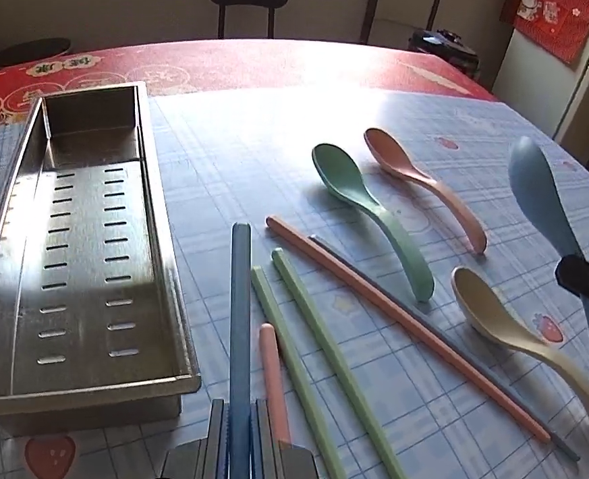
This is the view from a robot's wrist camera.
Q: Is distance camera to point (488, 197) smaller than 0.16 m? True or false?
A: false
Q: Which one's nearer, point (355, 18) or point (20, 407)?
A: point (20, 407)
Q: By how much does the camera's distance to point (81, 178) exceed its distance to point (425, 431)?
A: 0.091 m
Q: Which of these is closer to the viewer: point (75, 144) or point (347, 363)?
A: point (347, 363)
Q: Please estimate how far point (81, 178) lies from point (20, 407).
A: 0.202 m
